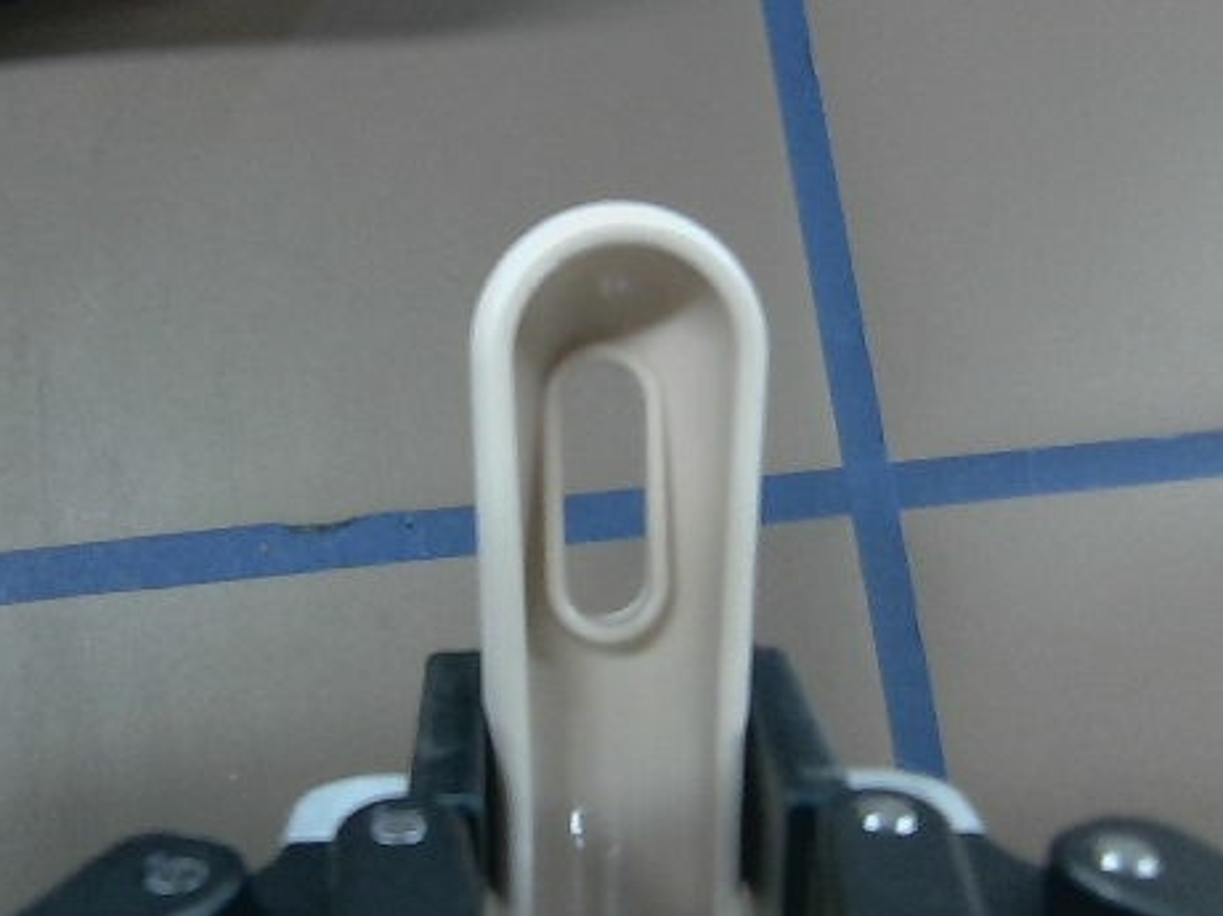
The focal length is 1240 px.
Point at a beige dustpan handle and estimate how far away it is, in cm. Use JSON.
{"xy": [616, 712], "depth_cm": 15.3}
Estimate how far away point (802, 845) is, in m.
0.119
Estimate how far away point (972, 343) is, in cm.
26.0
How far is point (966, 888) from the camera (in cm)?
9.9
